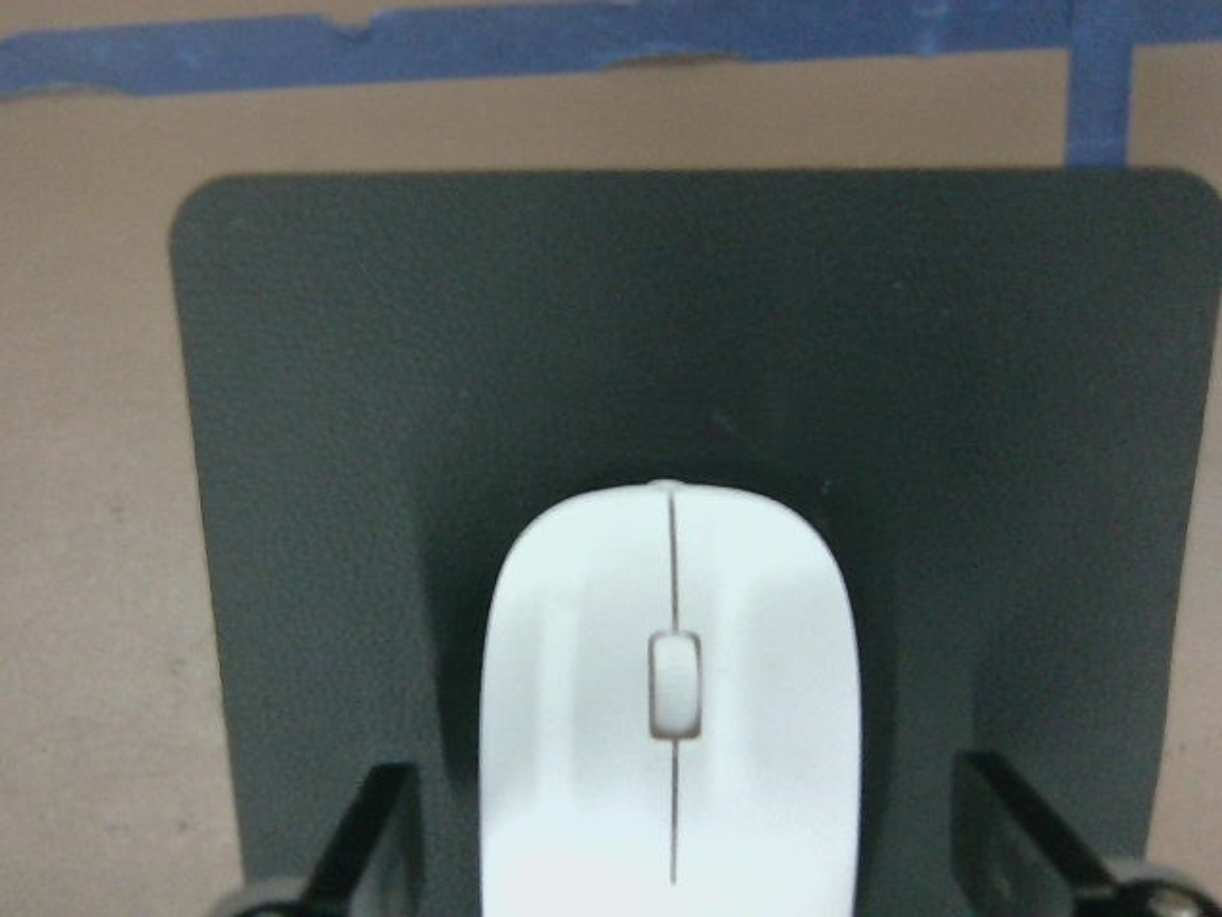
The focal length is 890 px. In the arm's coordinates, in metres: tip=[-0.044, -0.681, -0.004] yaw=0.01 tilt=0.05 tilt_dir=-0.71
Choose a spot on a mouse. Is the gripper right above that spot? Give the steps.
Mouse: pixel (673, 679)
Spot straight below the gripper: (680, 778)
Offset right in the picture ~ -0.004 m
Offset up in the picture ~ 0.030 m
Picture right, in the arm's axes = (cos(yaw), sin(yaw)) = (cos(0.01), sin(0.01)) = (1.000, 0.010)
Picture up, in the arm's axes = (-sin(yaw), cos(yaw)) = (-0.010, 1.000)
Move = offset right * picture right + offset up * picture up = -0.004 * (1.000, 0.010) + 0.030 * (-0.010, 1.000) = (-0.004, 0.030) m
Target = tip + move = (-0.044, -0.681) + (-0.004, 0.030) = (-0.048, -0.651) m
Distance to move = sqrt((-0.004)**2 + 0.030**2) = 0.030 m
Lined up (within 0.02 m)? 0.030 >= 0.02, so no
